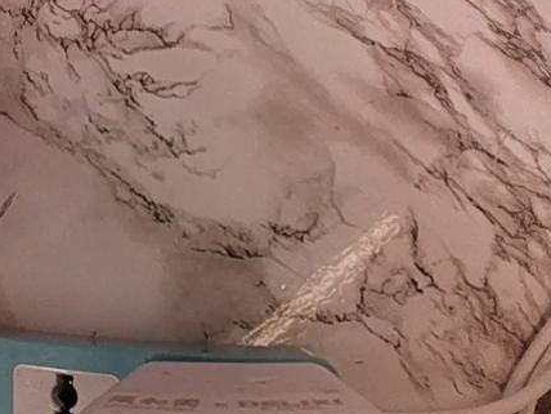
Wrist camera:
> Report the depth difference of pixel (x=213, y=14) with respect to pixel (x=307, y=252). (Unit: mm)
about 30mm
> checking depth order, pixel (x=256, y=373) or pixel (x=259, y=34) nearer the camera?
pixel (x=256, y=373)
> What depth would a depth sensor at the camera report for pixel (x=241, y=383) (mm)?
about 83mm
> depth from camera for pixel (x=26, y=71)
(Unit: mm)
about 175mm
> Depth of pixel (x=435, y=254) from the viewer (mm)?
about 172mm
